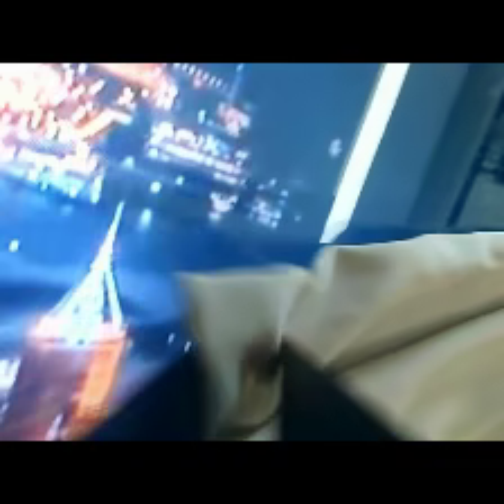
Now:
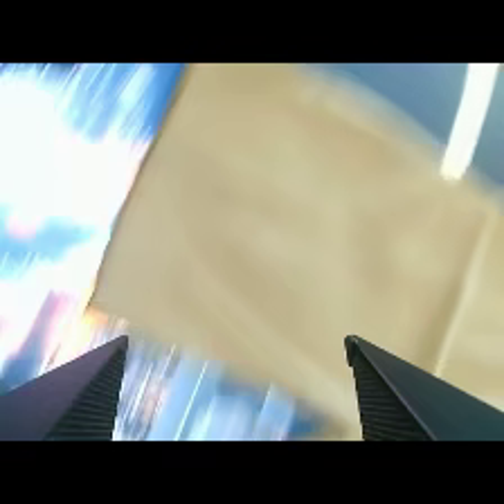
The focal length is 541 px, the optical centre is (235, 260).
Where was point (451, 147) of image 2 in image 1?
out of view
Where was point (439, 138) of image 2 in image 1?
out of view
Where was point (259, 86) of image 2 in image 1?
out of view
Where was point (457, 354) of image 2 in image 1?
out of view
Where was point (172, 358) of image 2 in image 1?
out of view
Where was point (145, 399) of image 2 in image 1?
out of view
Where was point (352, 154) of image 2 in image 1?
out of view
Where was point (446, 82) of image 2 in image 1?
out of view
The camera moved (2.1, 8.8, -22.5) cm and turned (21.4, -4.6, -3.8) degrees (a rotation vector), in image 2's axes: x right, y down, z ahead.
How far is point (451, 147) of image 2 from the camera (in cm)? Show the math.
In image 1: out of view, so can't triangulate
Depth ~ 47.2 cm
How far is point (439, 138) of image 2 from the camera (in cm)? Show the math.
In image 1: out of view, so can't triangulate
Depth ~ 46.7 cm
